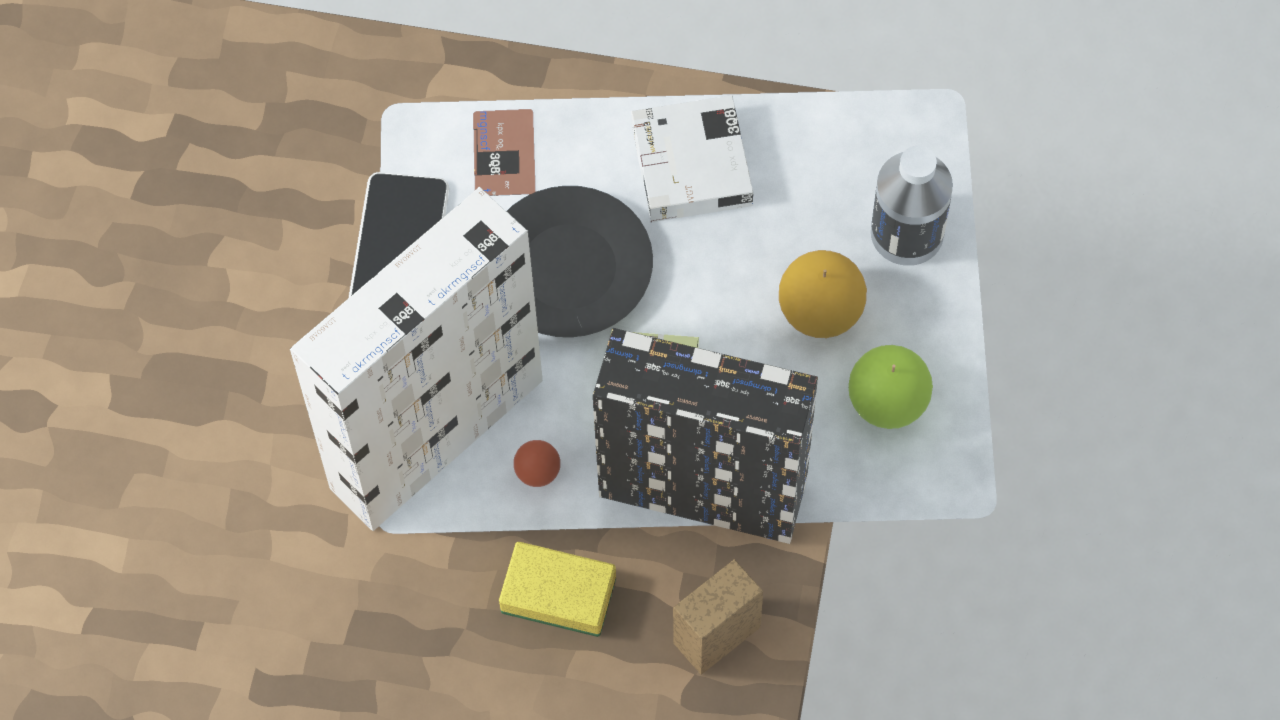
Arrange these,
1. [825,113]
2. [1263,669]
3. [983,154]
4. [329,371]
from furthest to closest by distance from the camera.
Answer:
[983,154] > [1263,669] > [825,113] > [329,371]

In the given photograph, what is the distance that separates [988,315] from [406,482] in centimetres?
129.8

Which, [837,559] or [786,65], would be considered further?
[786,65]

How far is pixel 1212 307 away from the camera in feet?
11.78

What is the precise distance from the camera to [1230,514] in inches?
136.93

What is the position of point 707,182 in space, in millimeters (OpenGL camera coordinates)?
(59, 155, -2582)

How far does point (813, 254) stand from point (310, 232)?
446 mm

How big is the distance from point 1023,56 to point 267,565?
1598 millimetres

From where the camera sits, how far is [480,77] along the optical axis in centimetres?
266.0

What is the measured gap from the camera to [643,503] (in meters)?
2.48

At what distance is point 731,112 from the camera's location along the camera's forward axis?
261.1 centimetres

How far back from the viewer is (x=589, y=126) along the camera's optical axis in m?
2.64

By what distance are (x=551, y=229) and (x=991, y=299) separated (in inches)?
44.37

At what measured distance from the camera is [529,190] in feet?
8.57

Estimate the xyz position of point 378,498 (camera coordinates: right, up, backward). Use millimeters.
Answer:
(-216, -114, -2435)

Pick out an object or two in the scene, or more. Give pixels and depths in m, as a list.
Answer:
- box (703, 434): 2.307 m

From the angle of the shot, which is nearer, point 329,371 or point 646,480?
point 329,371

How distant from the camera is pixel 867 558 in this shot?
136.24 inches
